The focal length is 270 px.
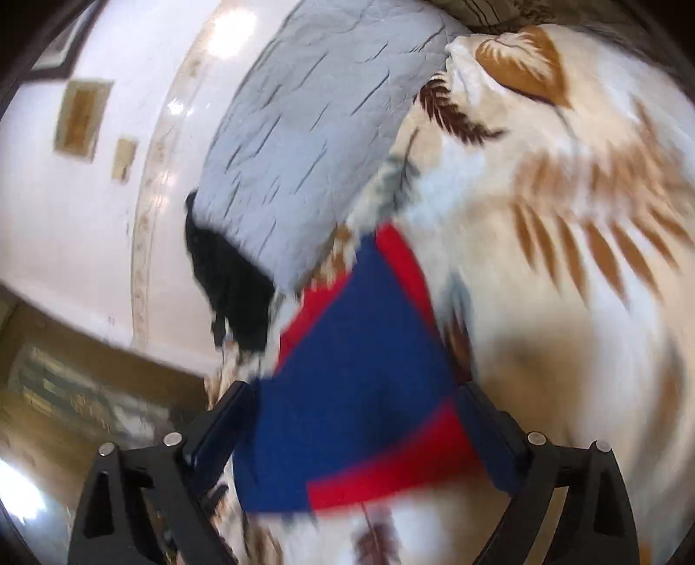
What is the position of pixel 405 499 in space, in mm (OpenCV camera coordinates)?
(37, 134, 149)

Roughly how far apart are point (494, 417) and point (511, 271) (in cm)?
10.5

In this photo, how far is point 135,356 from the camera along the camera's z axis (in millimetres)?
1099

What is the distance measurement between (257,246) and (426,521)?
42.8cm

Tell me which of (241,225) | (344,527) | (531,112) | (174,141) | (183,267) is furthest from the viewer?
(183,267)

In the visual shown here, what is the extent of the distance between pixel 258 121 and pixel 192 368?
1.380 meters

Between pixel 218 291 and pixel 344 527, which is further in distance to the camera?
pixel 218 291

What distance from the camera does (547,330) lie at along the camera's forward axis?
4.64 inches

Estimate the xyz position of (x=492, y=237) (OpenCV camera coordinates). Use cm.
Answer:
(9.5, -4.6, 15.9)

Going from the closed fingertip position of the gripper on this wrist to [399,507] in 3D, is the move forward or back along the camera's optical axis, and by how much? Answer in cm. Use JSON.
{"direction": "forward", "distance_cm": 2.1}

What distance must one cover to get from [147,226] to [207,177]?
576 mm

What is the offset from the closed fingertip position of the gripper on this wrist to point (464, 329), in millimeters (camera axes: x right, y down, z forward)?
(76, -21, 44)

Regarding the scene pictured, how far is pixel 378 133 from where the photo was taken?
0.977ft

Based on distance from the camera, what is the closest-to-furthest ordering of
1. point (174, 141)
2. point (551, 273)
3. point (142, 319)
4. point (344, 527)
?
point (551, 273)
point (344, 527)
point (174, 141)
point (142, 319)

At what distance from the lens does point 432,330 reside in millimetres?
192

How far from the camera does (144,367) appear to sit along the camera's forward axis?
1.107 metres

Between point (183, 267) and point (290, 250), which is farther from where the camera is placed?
point (183, 267)

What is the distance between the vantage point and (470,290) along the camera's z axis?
17.4cm

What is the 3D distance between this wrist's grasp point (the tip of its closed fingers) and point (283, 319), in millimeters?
411

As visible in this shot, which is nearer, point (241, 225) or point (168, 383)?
point (241, 225)

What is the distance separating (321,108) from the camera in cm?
30.7

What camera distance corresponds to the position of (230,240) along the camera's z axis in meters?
0.465

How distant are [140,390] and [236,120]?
1.360 meters

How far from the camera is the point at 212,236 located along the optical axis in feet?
2.269

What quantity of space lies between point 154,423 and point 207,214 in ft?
3.883

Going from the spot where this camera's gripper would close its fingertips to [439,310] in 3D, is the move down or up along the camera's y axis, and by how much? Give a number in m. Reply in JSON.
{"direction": "up", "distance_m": 0.033}

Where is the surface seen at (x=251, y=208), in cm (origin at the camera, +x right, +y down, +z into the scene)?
(-17.1, -16.5, 40.9)
